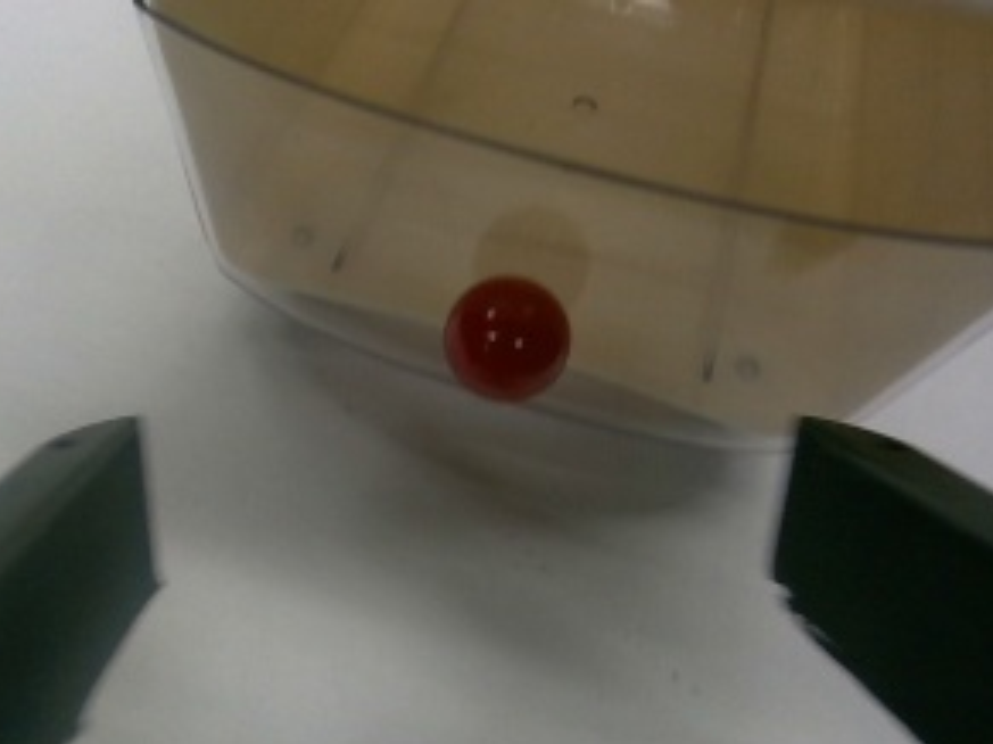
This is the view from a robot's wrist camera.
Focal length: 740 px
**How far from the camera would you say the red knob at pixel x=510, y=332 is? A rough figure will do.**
10 cm

